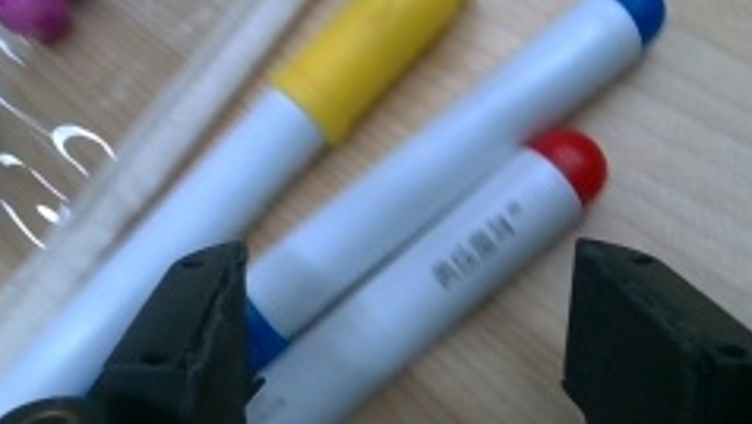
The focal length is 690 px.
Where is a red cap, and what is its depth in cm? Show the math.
Position in the image: (560, 143)
Endpoints: (551, 131), (600, 184)
Size in pixels = sqrt((600 - 551)^2 + (184 - 131)^2) = 72 px
Real size ≈ 1.2 cm
Depth = focal length * real size / size in pixels = 690 * 1.2 / 72 = 11.5 cm
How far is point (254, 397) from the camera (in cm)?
11.0
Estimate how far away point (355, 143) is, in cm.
13.3
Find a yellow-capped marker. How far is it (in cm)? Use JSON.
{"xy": [333, 77], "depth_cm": 12.5}
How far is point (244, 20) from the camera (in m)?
0.142
